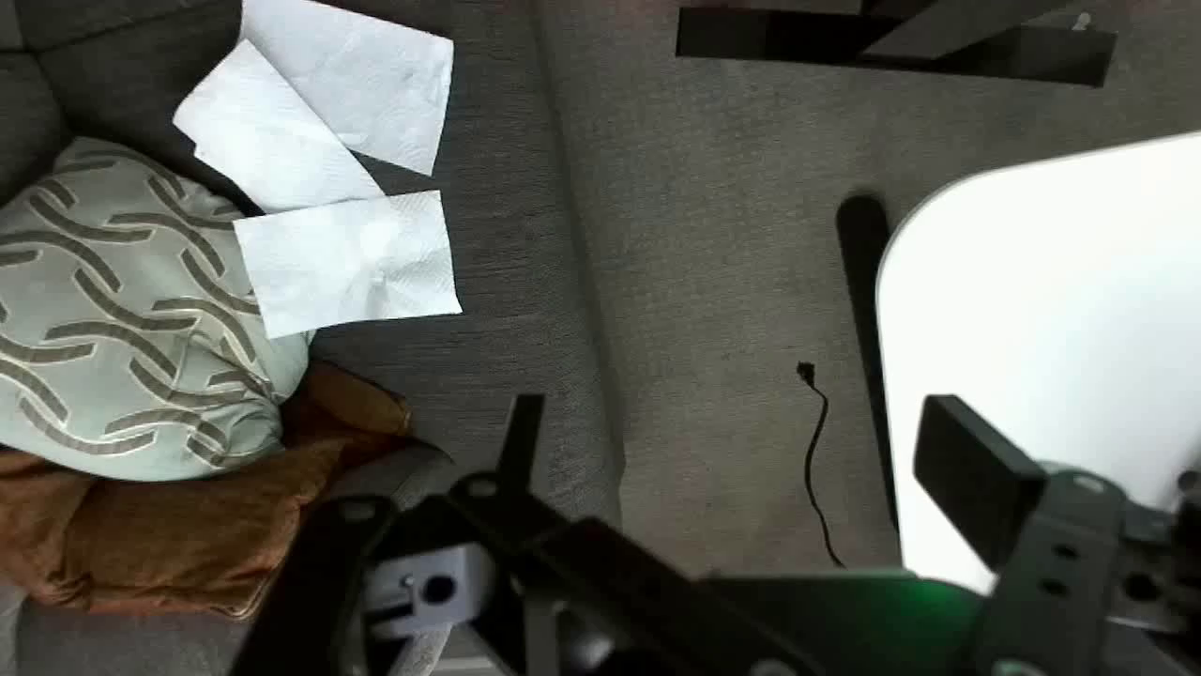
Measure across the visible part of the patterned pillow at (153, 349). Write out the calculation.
Real span ≈ 39.7 cm
Opposite edges: (153, 162), (153, 480)
Span in pixels = 480 - 162 = 318 px
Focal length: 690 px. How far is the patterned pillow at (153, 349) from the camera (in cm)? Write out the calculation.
Depth = focal length · real span / span in pixels = 690 · 39.7 / 318 = 86.1 cm
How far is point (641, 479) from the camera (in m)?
1.426
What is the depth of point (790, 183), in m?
1.216
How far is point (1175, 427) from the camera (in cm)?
47.9
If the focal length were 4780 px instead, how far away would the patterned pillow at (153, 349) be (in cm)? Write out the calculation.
Depth = focal length · real span / span in pixels = 4780 · 39.7 / 318 = 596.7 cm
